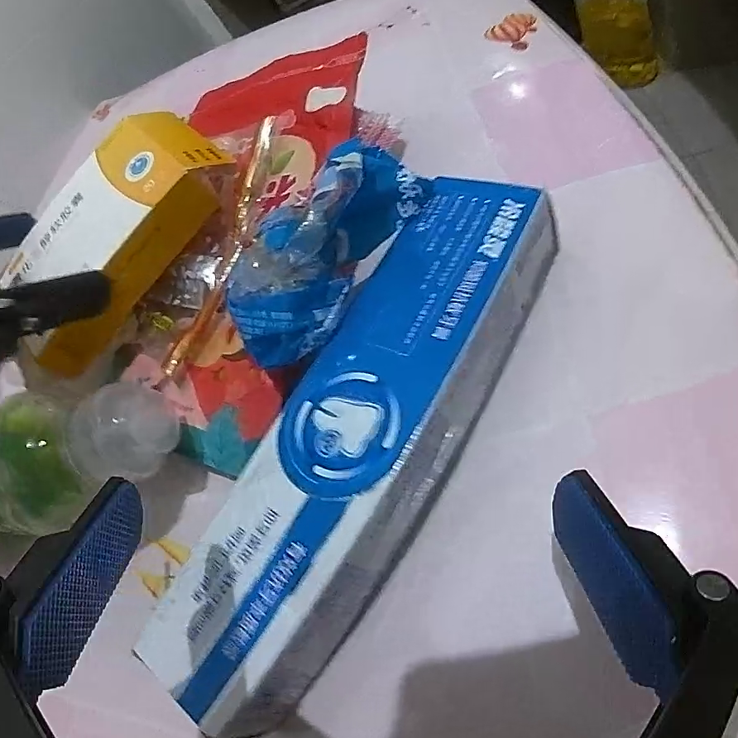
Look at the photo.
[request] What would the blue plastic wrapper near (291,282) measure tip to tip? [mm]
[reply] 85 millimetres
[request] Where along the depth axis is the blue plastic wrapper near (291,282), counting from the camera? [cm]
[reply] 16.1 centimetres
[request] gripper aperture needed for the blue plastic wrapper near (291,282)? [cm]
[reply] 3.6 centimetres
